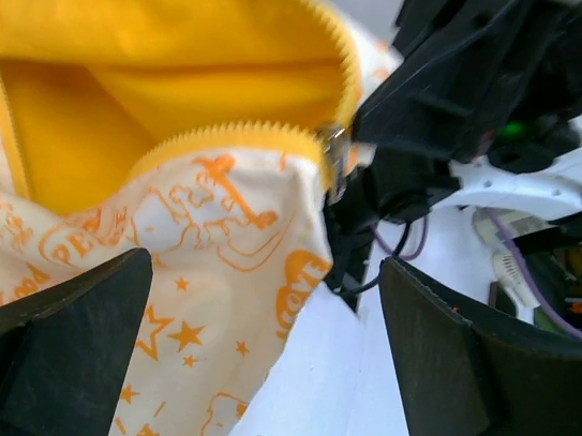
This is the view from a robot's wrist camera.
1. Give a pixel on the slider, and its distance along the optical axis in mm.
(333,159), 164mm
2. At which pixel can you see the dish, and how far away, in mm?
not in view
